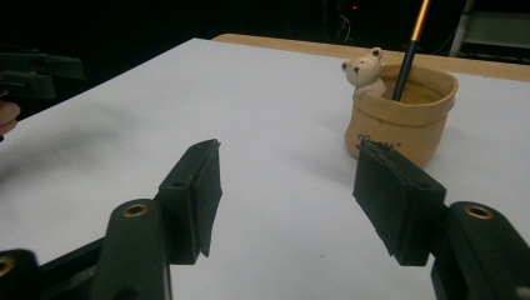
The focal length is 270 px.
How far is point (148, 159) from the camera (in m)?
0.329
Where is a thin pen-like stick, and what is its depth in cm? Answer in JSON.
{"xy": [416, 33], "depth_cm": 23.0}
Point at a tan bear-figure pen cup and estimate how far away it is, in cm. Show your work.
Pixel: (404, 123)
Edges: (354, 103), (444, 125)
Size in pixels = sqrt((444 - 354)**2 + (125 - 103)**2) = 93 px
Physical size ~ 7.2 cm
Distance = focal length * physical size / size in pixels = 270 * 7.2 / 93 = 20.9 cm
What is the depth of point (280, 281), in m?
0.193
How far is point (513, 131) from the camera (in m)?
0.265
